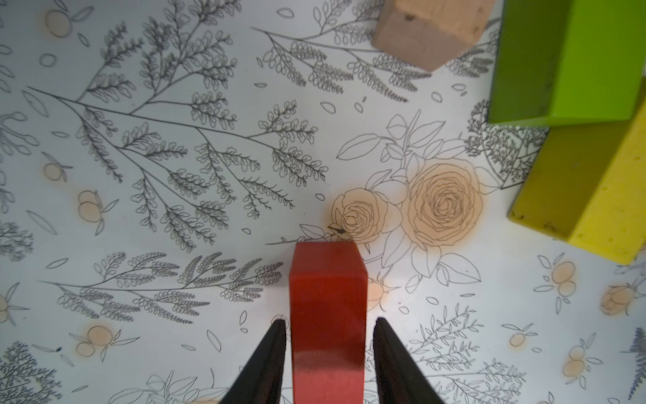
> In gripper coordinates, how is the yellow block at column 594, row 196 offset from the fingertips? [m] A rough figure will do. Answer in JSON. Count right and down and forward as positive.
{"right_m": 0.10, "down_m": -0.05, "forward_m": 0.01}
> How far does the plain wood block at column 426, row 28 sit from the gripper fingertips? [m] A rough figure will do. Answer in JSON.
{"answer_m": 0.11}
